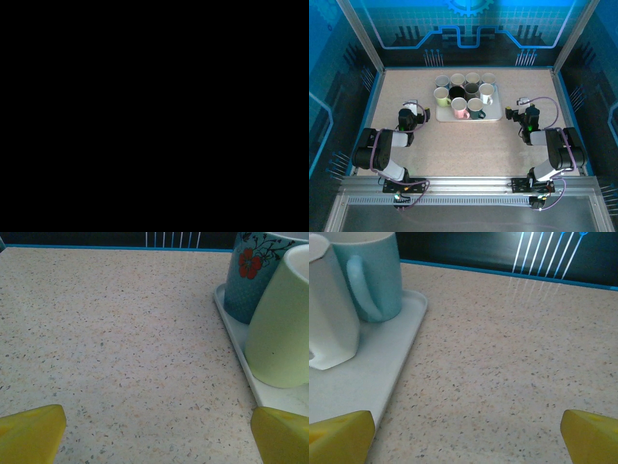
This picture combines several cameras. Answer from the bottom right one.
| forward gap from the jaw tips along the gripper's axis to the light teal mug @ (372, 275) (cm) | 15 |
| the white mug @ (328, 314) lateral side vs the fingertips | left |
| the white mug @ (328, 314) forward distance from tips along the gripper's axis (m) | 0.09 |
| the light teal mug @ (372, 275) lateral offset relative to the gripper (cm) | 10 left |
